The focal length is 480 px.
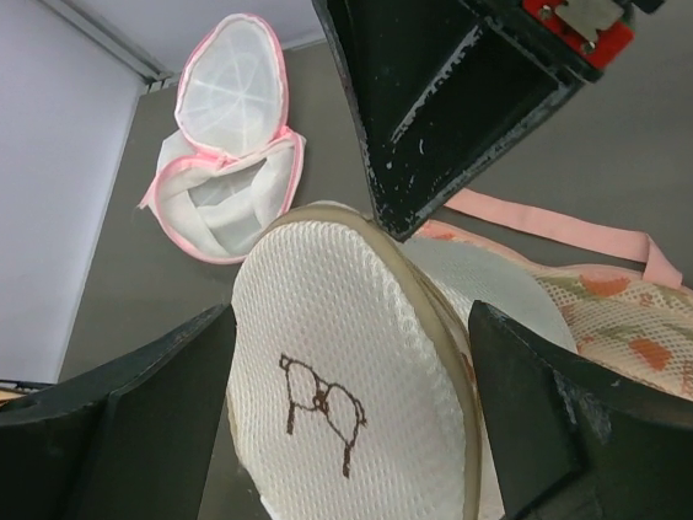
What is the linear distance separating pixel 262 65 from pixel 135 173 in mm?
263

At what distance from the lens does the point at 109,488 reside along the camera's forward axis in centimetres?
7.5

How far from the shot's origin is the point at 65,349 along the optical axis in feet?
2.01

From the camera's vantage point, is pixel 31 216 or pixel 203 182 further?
pixel 31 216

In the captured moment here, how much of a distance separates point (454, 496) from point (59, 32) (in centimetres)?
75.3

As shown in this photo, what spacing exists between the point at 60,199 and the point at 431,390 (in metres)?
0.66

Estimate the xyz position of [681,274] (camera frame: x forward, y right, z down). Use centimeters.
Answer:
(29.3, 20.7, 0.9)

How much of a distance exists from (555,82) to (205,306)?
1.531ft

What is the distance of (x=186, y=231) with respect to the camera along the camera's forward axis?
49.1cm

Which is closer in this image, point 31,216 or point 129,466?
point 129,466

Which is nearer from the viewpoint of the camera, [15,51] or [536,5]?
[536,5]

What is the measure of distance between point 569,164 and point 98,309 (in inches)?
21.92

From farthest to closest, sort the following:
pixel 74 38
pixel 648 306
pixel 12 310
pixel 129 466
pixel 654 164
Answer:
pixel 74 38, pixel 12 310, pixel 654 164, pixel 648 306, pixel 129 466

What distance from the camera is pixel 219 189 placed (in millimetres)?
516

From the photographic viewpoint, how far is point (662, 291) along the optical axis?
291mm

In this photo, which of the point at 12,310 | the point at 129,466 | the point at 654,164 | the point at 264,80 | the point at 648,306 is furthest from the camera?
the point at 12,310

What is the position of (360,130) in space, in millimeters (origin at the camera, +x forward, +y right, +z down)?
(141, 4, -38)

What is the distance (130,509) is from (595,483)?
0.247 feet

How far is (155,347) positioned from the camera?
10.6 cm

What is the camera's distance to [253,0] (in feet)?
1.96

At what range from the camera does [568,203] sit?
14.27 inches

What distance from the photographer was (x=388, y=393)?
150 millimetres

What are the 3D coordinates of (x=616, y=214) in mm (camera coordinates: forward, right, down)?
(344, 195, -33)
